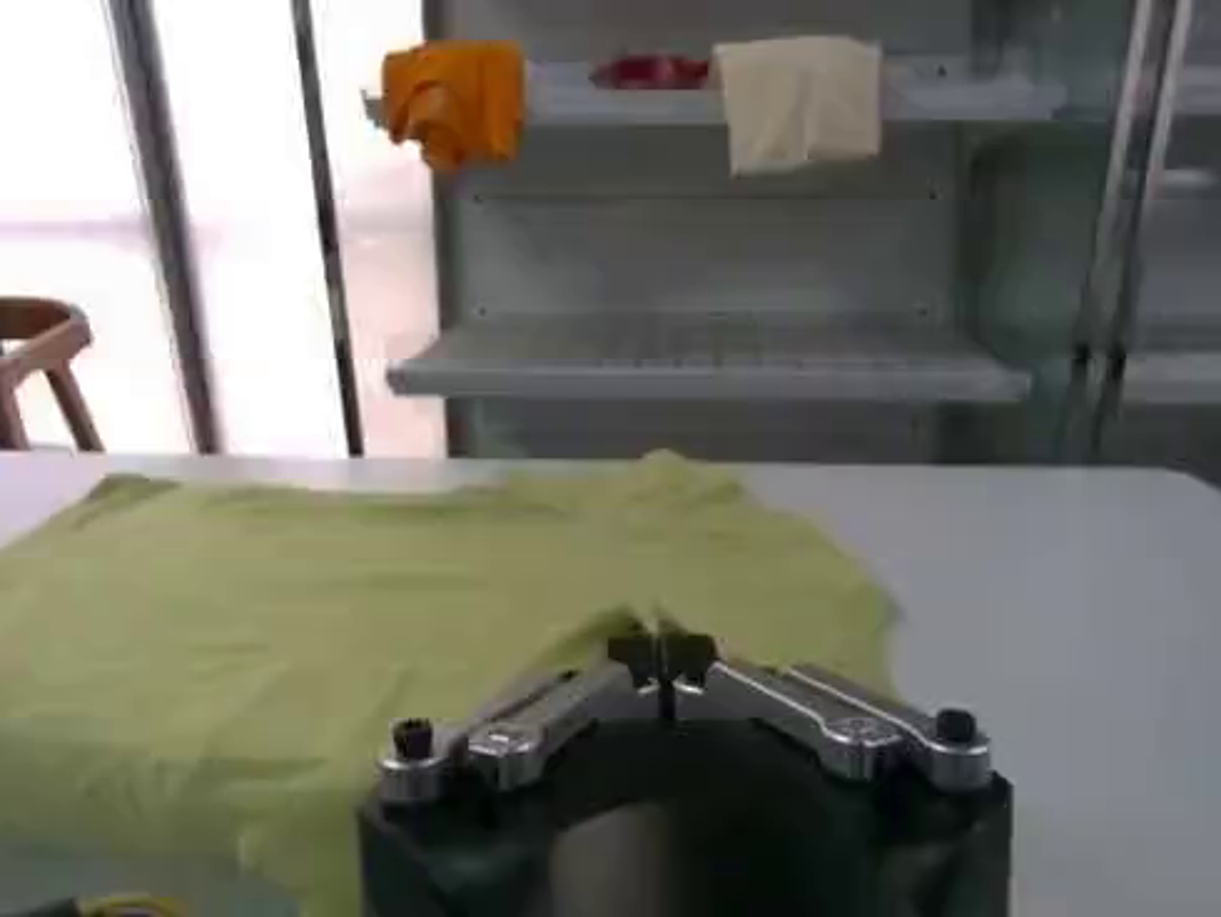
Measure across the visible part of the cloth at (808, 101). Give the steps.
Physical size ≈ 19.0 cm
Edges: (726, 110), (877, 95)
Apparent size = √((877 − 726)² + (110 − 95)²) = 152 px
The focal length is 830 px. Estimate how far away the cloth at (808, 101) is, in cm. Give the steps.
Depth = focal length × physical size ÷ apparent size = 830 × 19.0 ÷ 152 = 103.8 cm
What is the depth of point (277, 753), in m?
0.33
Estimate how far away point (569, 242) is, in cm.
148.2
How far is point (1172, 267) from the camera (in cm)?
140.2
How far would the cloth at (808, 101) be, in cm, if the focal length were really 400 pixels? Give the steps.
Depth = focal length × physical size ÷ apparent size = 400 × 19.0 ÷ 152 = 50.0 cm
